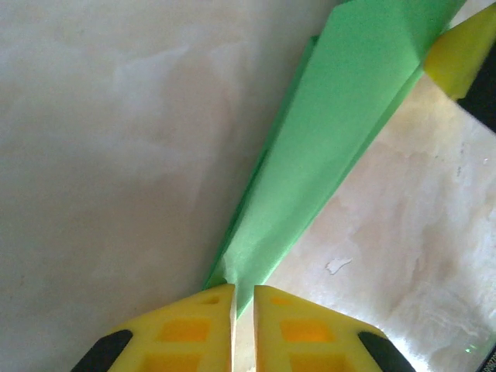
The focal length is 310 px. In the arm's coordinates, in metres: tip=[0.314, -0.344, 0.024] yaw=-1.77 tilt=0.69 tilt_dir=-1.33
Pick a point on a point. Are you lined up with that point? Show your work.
Point: pixel (233, 271)
Where the gripper would land if it went straight down: (234, 291)
Offset right in the picture ≈ 0.000 m
Offset up in the picture ≈ 0.007 m
Picture right, in the arm's axes = (cos(yaw), sin(yaw)) = (cos(-1.77), sin(-1.77)) = (-0.198, -0.980)
Picture up, in the arm's axes = (-sin(yaw), cos(yaw)) = (0.980, -0.198)
Move = offset right × picture right + offset up × picture up = 0.000 × (-0.198, -0.980) + 0.007 × (0.980, -0.198) = (0.007, -0.001) m
New position = tip + move = (0.314, -0.344) + (0.007, -0.001) = (0.321, -0.345) m
Length of the move = √(0.007² + (-0.001)²) = 0.007 m
Lined up (within 0.02 m)? 0.007 < 0.02, so yes
